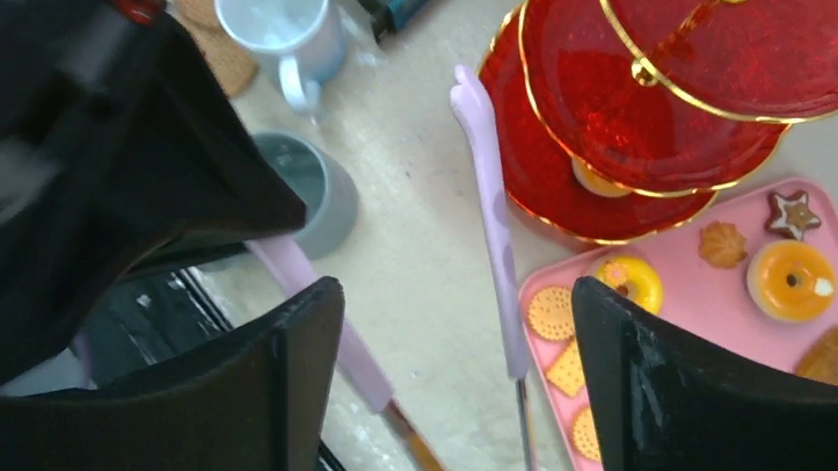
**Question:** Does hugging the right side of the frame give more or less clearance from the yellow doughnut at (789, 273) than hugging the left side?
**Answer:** Less.

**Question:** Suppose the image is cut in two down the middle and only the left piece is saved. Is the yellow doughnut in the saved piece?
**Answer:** No.

